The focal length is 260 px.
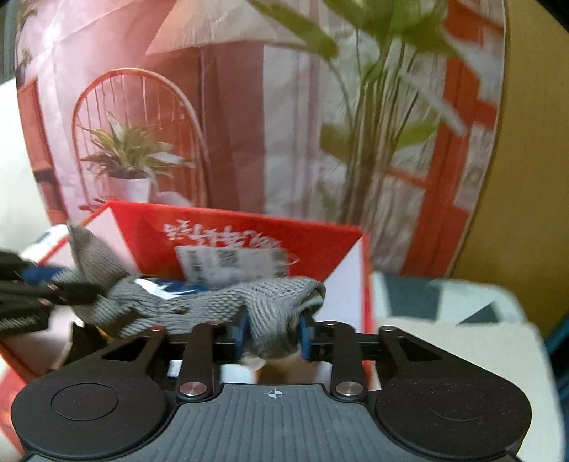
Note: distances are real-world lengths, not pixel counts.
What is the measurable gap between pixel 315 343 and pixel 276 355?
0.038 metres

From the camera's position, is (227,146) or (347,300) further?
(227,146)

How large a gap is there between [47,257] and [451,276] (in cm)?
67.1

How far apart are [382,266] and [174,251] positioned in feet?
1.293

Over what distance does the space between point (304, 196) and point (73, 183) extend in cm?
65.9

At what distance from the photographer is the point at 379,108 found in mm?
348

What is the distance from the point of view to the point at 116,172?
54.1cm

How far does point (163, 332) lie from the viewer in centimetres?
8.4

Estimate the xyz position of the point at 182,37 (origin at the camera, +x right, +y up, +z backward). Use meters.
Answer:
(-0.159, 0.366, -0.333)

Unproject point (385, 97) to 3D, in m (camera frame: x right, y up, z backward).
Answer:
(0.170, 0.231, -0.334)

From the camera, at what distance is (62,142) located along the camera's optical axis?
1.705 feet

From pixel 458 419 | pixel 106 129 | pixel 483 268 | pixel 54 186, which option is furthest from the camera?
pixel 54 186

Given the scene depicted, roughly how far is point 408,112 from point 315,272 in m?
0.295

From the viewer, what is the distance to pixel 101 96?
42.3cm

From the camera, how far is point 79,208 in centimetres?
65.3

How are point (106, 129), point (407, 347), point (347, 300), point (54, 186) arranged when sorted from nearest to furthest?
point (407, 347), point (347, 300), point (106, 129), point (54, 186)

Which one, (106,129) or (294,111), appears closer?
(294,111)

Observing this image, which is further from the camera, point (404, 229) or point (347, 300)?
point (404, 229)

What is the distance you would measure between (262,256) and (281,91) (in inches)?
10.91

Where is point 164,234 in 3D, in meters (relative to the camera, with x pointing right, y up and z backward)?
(-0.130, 0.017, -0.296)

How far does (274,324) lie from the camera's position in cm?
12.0

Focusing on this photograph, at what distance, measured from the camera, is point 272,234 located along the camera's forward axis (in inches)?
10.26

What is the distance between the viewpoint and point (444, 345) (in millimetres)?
269
